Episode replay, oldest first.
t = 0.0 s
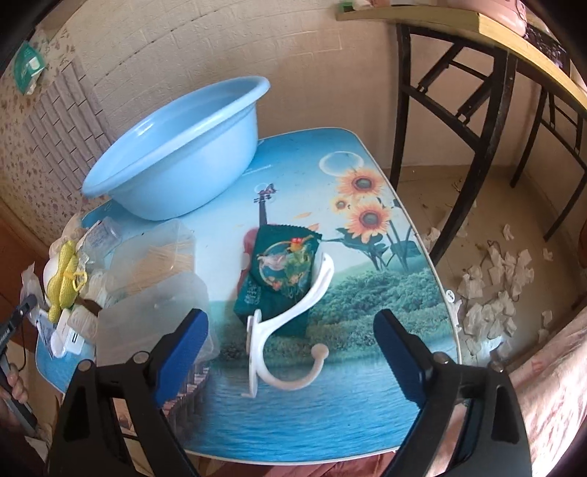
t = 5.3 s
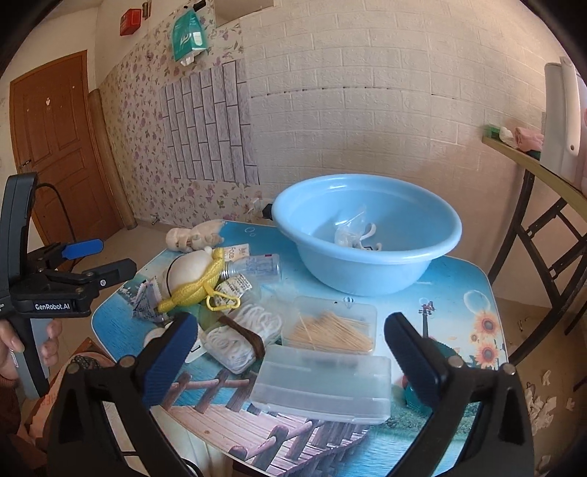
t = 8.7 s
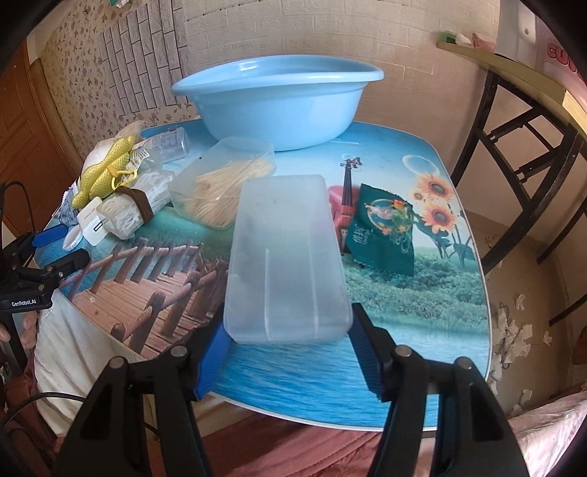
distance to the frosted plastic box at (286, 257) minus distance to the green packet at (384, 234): -34 millimeters
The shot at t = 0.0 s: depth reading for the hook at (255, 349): 127 millimeters
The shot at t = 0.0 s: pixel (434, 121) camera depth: 665 millimeters
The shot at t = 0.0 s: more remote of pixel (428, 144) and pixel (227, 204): Pixel (428, 144)
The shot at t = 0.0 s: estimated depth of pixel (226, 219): 212 millimeters
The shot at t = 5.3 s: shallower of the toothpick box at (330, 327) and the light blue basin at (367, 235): The toothpick box
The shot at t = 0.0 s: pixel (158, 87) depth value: 522 millimeters
